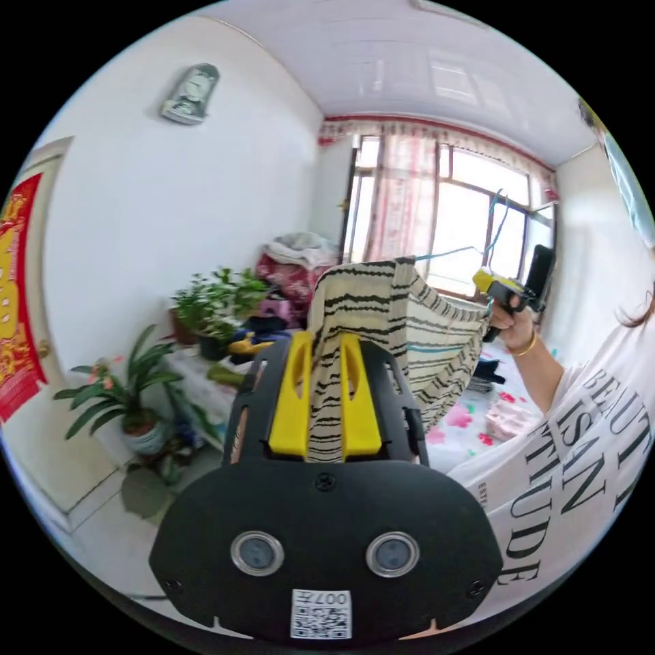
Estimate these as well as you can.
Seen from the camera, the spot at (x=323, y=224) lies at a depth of 92.4 inches.
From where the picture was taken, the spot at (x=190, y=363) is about 40.4 inches away.
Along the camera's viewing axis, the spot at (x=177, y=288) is 49.1 inches out.
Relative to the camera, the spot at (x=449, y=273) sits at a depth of 97.4 inches.
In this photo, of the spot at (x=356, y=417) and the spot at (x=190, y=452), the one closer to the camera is the spot at (x=356, y=417).
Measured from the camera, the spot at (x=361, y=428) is 2.6 inches away.
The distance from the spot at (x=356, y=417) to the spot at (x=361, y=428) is 0.2 inches.
